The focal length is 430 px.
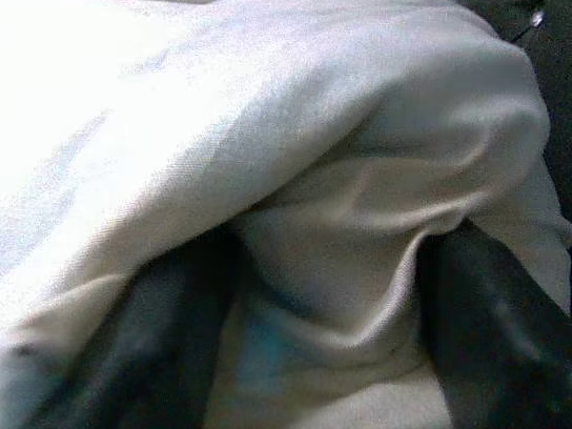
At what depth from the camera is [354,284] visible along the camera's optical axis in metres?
0.08

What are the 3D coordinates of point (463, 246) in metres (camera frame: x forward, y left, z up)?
(0.079, -0.033, -0.006)

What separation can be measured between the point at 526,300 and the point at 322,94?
4.7 centimetres

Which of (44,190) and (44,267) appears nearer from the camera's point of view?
(44,267)

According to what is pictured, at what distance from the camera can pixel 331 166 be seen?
79 millimetres

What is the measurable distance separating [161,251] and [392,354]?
0.05m

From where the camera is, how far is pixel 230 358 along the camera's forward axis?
82 mm

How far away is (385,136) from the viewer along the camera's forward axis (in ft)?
0.27

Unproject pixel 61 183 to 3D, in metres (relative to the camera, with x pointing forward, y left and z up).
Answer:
(0.094, 0.049, 0.007)

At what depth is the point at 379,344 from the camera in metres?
0.08

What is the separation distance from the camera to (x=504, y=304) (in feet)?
0.21

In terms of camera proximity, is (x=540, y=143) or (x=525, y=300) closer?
(x=525, y=300)

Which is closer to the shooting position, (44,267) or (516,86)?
(44,267)

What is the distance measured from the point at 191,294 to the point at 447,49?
0.223 feet

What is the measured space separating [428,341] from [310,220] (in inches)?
1.34

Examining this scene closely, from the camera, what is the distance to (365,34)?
88mm

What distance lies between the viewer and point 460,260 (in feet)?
0.25

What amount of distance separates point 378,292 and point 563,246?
5.5 cm

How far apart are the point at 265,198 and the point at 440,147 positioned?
37 millimetres

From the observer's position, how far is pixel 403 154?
0.08 meters

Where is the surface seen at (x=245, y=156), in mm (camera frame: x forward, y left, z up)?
(69, 6, 9)
